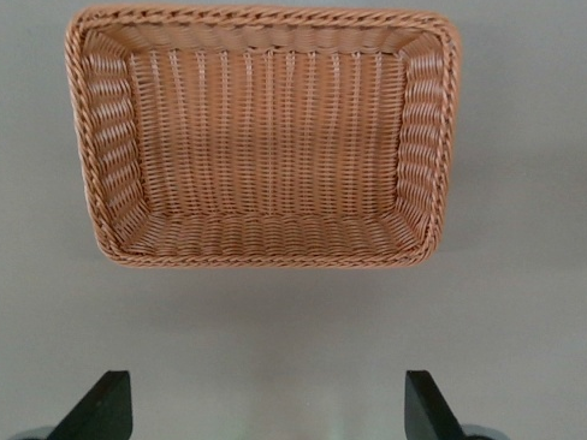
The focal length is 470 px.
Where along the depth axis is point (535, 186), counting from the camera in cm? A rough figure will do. 52
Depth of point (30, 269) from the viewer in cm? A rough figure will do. 53
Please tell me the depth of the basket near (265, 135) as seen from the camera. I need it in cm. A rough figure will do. 48
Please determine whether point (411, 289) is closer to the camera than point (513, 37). No
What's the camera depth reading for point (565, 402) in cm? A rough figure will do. 63
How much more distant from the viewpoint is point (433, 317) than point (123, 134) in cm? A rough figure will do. 12
